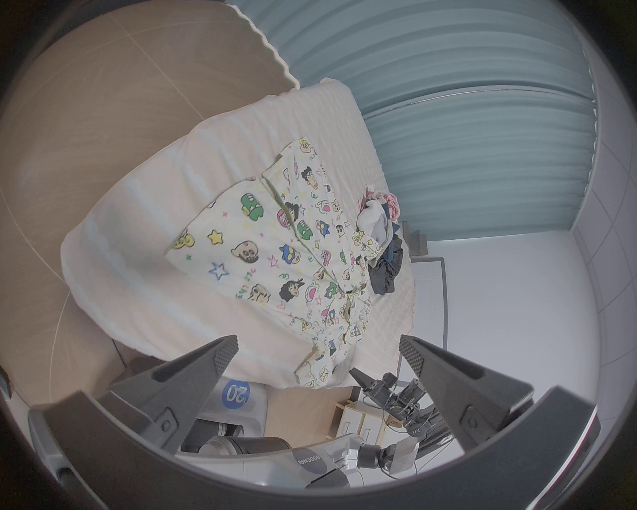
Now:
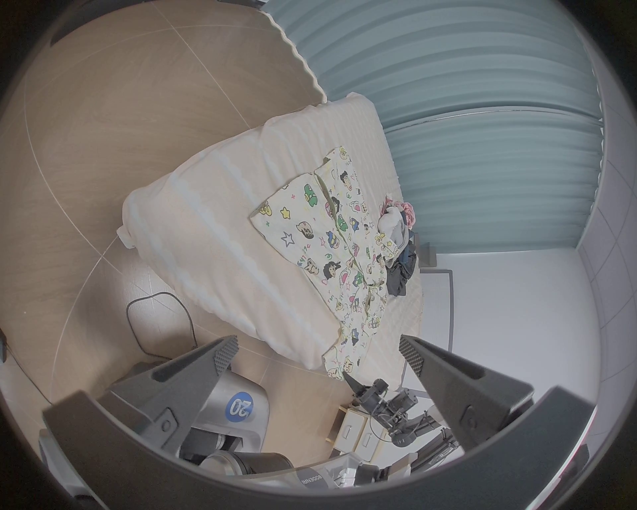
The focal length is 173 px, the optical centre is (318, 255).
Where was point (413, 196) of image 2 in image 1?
[400, 184]
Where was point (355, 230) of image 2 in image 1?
[325, 235]
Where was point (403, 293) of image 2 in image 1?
[391, 290]
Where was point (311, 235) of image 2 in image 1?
[254, 258]
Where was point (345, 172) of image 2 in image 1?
[309, 168]
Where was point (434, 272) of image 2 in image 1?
[425, 261]
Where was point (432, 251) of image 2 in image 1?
[422, 239]
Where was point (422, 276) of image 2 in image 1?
[413, 265]
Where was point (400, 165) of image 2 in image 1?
[384, 152]
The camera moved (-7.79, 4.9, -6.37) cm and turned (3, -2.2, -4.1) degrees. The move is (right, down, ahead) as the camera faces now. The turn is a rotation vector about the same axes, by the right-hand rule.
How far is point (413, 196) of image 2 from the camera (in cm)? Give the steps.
Match in image 1: (400, 184)
Lens distortion: too large to triangulate
Depth ≈ 166.9 cm
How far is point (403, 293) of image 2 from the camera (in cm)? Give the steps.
Match in image 1: (391, 290)
Lens distortion: too large to triangulate
Depth ≈ 98.2 cm
